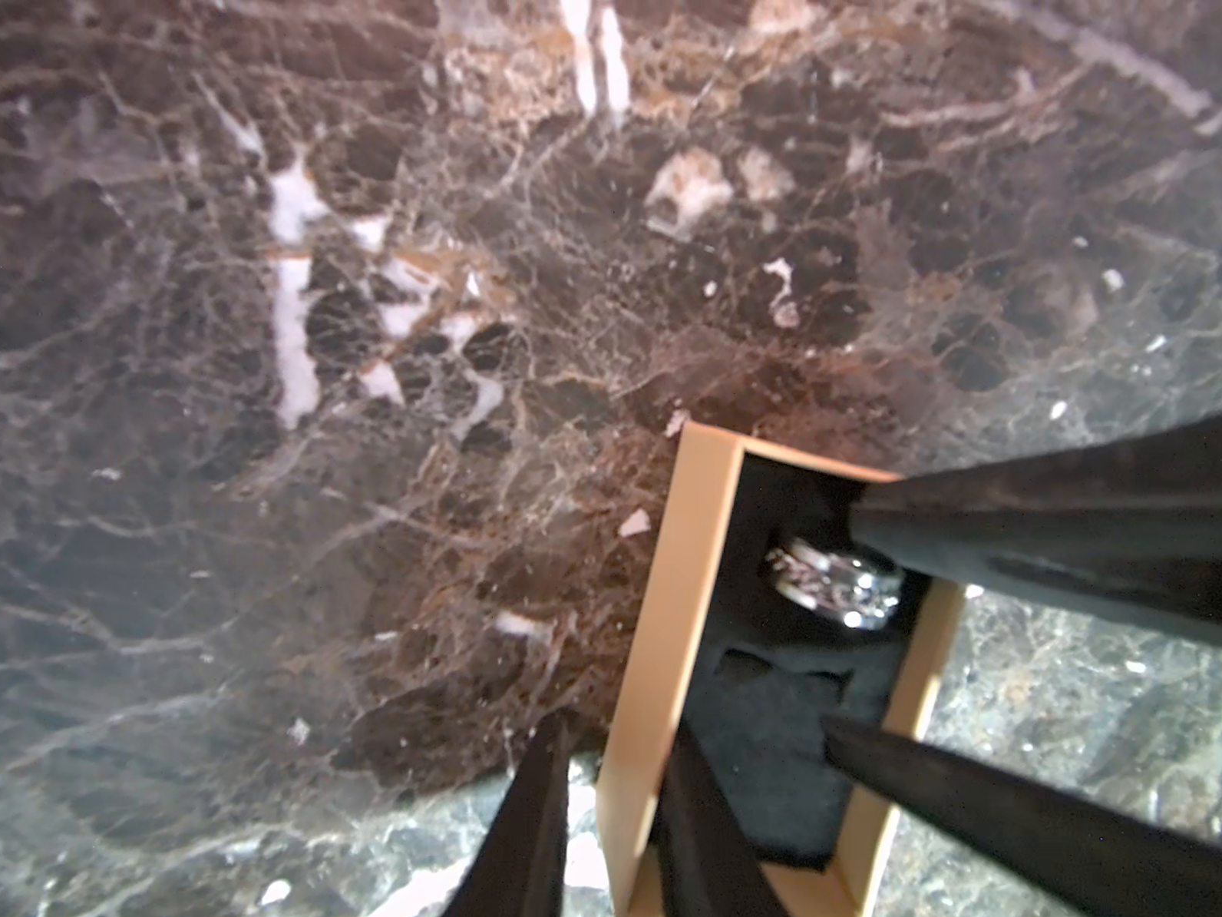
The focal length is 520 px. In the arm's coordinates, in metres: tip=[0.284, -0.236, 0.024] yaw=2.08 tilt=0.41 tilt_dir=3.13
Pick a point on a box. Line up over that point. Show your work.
Box: pixel (679, 606)
Going straight down, the gripper lands at: (604, 730)
Gap right in the picture ≈ 0.012 m
Gap up in the picture ≈ 0.025 m
Picture right, in the arm's axes = (cos(yaw), sin(yaw)) = (cos(2.08), sin(2.08)) = (-0.487, 0.873)
Picture up, in the arm's axes = (-sin(yaw), cos(yaw)) = (-0.873, -0.487)
Move = gap right × picture right + gap up × picture up = 0.012 × (-0.487, 0.873) + 0.025 × (-0.873, -0.487) = (-0.028, -0.002) m
New position = tip + move = (0.284, -0.236) + (-0.028, -0.002) = (0.256, -0.238) m
Distance to move = √((-0.028)² + (-0.002)²) = 0.028 m
Already lined up (within 0.02 m)? 0.028 ≥ 0.02, so no
